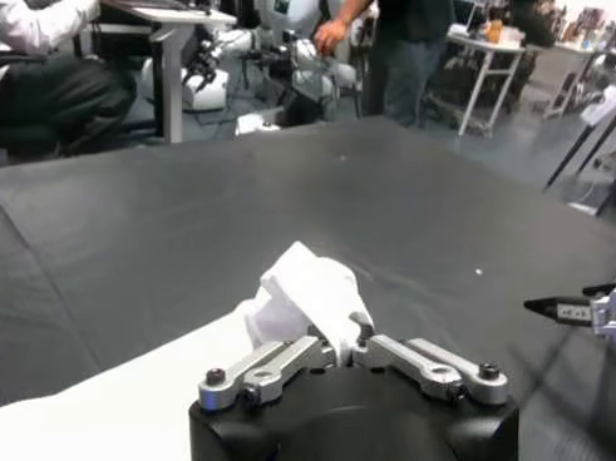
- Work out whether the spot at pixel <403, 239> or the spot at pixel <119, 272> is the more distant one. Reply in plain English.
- In terms of distance to the camera, between the spot at pixel <403, 239> and the spot at pixel <119, 272> the larger belongs to the spot at pixel <403, 239>.
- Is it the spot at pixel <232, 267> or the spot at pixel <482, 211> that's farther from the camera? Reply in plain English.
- Of the spot at pixel <232, 267> and the spot at pixel <482, 211>, the camera is farther from the spot at pixel <482, 211>.
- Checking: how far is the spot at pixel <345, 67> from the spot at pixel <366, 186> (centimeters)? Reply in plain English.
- The spot at pixel <345, 67> and the spot at pixel <366, 186> are 139.5cm apart.
